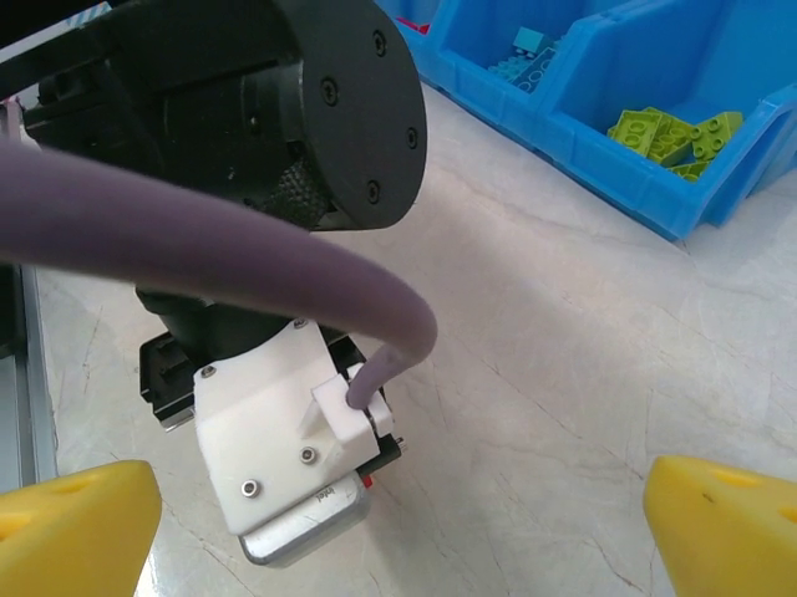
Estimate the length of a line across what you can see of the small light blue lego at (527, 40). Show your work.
Physical size ≈ 3.6 cm
Edges: (515, 36), (547, 46)
Size in the image = √((547 - 515)² + (46 - 36)²) = 34 px
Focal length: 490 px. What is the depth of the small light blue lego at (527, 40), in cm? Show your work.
Distance = focal length · physical size / size in the image = 490 · 3.6 / 34 = 51.9 cm
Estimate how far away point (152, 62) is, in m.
0.118
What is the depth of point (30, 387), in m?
0.317
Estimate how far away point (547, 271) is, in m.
0.360
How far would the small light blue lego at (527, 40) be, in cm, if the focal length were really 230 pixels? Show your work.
Distance = focal length · physical size / size in the image = 230 · 3.6 / 34 = 24.4 cm
